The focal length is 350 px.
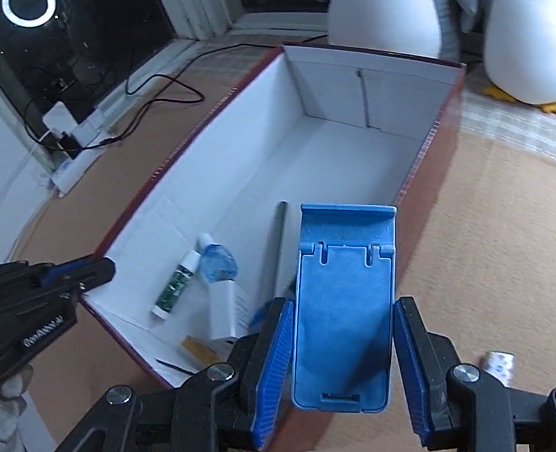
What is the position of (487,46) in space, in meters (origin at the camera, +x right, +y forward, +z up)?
(0.228, 0.299, 0.206)

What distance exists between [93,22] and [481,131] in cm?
66.1

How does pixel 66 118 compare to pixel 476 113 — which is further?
pixel 66 118

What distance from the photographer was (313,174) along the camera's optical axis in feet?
1.140

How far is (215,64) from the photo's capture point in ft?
1.875

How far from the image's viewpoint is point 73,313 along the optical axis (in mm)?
176

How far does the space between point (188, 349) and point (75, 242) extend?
26.6 cm

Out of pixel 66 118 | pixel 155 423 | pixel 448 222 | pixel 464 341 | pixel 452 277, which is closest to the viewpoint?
pixel 155 423

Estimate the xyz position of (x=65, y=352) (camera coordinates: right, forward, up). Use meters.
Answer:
(-0.252, 0.326, -0.142)

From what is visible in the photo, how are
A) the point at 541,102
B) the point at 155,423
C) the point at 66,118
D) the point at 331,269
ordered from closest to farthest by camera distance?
the point at 155,423 < the point at 331,269 < the point at 541,102 < the point at 66,118

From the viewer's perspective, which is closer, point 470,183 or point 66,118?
point 470,183

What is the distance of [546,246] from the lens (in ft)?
0.749

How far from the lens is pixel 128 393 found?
0.245 feet

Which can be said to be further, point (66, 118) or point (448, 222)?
point (66, 118)

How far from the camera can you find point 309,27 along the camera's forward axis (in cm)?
53.8

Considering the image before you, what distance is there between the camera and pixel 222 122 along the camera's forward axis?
0.992 feet

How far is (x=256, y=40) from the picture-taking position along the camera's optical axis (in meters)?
0.581

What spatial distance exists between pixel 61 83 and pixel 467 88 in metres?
0.610

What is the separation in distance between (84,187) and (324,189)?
0.386m

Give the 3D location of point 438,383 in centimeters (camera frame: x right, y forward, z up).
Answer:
(3.7, 7.0, -3.8)

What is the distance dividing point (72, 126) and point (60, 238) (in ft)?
0.617

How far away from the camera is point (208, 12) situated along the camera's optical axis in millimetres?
607
